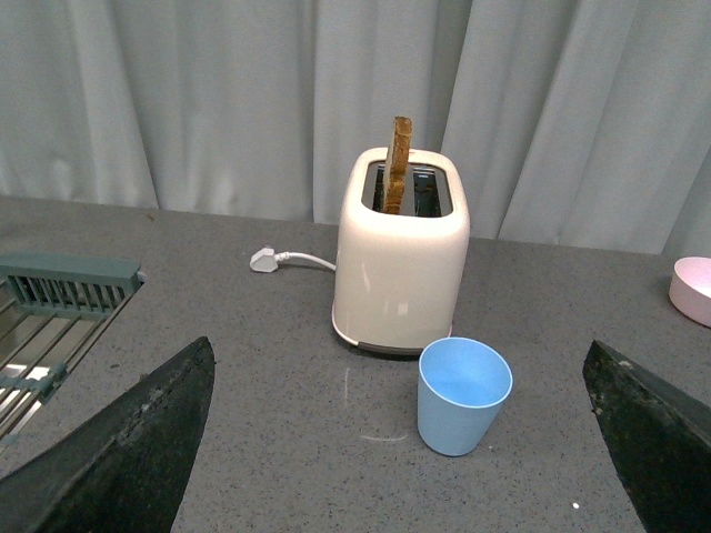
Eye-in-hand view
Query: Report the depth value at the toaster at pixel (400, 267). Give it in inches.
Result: 16.4 inches
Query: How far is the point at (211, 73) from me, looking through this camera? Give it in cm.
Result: 63.8 centimetres
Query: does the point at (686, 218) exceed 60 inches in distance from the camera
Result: No
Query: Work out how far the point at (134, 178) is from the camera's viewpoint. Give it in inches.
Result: 28.8 inches
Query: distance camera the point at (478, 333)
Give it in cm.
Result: 53.2 centimetres
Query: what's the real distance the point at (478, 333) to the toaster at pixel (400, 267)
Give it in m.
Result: 0.175 metres
